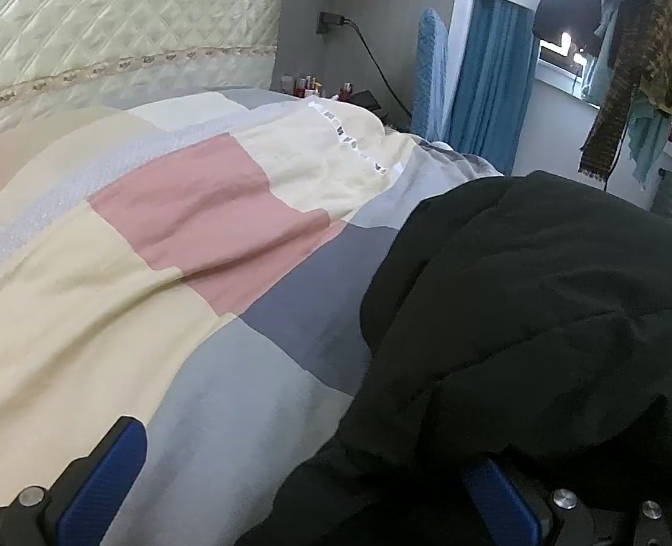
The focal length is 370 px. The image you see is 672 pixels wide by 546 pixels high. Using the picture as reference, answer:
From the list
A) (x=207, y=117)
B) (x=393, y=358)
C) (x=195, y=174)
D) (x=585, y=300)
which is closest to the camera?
(x=585, y=300)

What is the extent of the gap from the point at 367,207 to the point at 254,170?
0.418 ft

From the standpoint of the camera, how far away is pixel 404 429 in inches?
3.92

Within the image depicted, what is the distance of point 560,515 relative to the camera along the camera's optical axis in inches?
2.17

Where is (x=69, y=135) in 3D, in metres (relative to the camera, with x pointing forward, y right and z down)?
(0.293, -0.276, -0.158)

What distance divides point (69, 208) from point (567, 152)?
2.194 metres

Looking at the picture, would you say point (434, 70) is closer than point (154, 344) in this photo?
No

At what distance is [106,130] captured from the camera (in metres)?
0.312

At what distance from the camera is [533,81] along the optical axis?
1508 millimetres

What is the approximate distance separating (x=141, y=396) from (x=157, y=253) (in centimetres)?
12.1

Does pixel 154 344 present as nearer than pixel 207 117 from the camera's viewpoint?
Yes

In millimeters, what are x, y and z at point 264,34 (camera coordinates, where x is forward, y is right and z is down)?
(752, -156, -597)

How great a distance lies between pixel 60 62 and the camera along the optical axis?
1.129ft

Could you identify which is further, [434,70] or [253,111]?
[434,70]

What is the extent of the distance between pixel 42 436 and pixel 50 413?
0.014 metres

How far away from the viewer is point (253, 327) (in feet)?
0.726

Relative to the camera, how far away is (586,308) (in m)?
0.084

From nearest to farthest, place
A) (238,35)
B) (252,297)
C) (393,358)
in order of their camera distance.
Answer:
(393,358) → (252,297) → (238,35)

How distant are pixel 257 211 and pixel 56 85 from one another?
0.386m

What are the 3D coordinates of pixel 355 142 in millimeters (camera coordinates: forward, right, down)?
(541, 34, -202)

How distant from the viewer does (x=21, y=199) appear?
226 mm

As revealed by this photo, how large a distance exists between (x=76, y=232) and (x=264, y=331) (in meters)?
0.158

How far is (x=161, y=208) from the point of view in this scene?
268 mm
